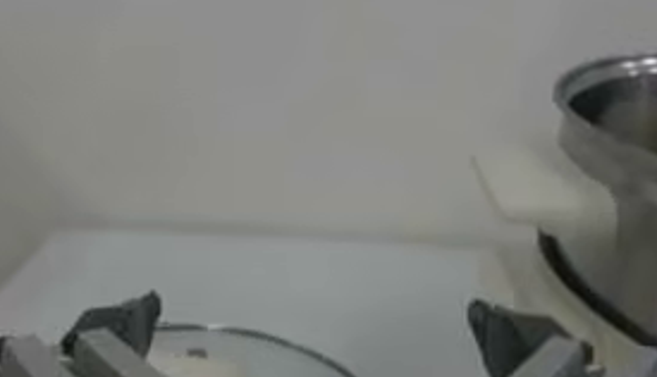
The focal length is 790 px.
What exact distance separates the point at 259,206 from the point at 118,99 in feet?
0.525

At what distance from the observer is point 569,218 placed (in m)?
0.313

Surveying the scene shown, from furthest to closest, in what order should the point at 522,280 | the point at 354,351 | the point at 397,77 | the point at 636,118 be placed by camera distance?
the point at 397,77 → the point at 354,351 → the point at 636,118 → the point at 522,280

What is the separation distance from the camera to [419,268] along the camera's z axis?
66.8cm

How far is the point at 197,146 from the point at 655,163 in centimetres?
48.2

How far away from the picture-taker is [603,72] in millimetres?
410

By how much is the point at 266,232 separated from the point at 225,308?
0.133 meters

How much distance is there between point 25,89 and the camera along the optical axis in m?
0.701

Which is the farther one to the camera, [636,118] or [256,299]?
[256,299]

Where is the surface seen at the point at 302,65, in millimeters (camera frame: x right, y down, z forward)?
(-23, -106, 673)

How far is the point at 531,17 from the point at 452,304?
0.240m

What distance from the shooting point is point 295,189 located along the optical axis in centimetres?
71.2

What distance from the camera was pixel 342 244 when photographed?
70.9cm

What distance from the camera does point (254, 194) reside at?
0.717 m

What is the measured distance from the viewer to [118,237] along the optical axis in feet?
2.348

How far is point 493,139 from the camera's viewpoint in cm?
68.3

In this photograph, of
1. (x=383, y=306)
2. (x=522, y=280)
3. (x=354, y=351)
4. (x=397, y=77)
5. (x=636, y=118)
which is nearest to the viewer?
(x=522, y=280)

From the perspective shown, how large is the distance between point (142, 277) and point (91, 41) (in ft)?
0.700

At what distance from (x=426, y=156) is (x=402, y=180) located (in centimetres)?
3.0

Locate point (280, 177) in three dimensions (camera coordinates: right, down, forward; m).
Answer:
(-0.044, -0.010, 0.709)

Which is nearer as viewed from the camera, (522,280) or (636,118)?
(522,280)

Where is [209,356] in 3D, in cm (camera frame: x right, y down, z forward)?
(-8.2, 11.4, 54.1)

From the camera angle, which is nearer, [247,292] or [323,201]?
[247,292]
